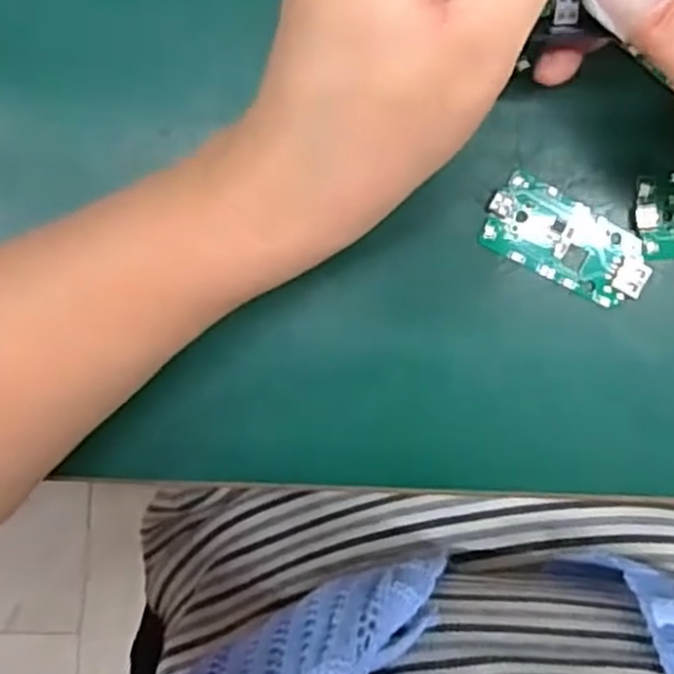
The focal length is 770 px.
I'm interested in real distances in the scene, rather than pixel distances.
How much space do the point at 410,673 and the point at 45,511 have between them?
40.81 inches

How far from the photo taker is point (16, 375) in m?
0.219

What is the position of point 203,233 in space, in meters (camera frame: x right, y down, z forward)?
(-0.029, -0.025, 0.187)

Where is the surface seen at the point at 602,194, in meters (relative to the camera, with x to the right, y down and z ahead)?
(0.101, -0.054, 0.275)

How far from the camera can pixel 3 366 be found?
21.9cm

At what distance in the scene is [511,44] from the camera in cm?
17.4

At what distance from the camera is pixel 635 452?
0.941 feet

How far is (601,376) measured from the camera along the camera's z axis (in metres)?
0.284

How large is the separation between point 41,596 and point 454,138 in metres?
1.169

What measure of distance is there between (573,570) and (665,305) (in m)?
0.112

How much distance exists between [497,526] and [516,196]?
14.5cm

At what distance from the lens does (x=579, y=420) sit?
0.288 m

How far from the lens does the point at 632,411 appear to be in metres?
0.285

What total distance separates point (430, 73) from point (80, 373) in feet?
0.394

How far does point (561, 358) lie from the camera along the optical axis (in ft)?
0.934

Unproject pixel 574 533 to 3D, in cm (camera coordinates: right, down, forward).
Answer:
(10.3, 8.2, 33.0)

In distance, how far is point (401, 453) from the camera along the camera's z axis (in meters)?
0.301
